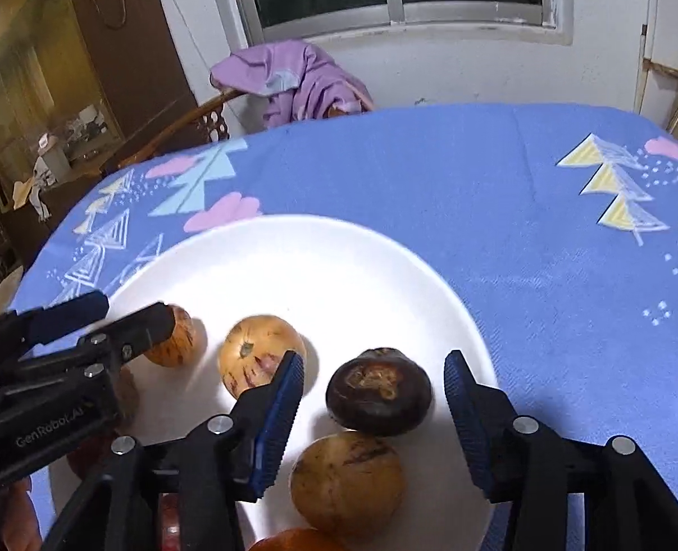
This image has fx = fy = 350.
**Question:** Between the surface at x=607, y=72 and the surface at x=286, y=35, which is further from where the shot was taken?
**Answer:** surface at x=286, y=35

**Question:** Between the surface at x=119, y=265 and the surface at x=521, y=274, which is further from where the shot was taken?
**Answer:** surface at x=119, y=265

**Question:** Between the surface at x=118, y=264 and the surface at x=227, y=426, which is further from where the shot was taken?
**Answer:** surface at x=118, y=264

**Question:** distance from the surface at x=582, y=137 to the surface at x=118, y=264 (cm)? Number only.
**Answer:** 48.2

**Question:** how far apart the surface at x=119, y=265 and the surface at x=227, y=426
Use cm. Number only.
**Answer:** 29.9

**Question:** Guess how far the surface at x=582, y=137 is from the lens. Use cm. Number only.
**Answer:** 26.0

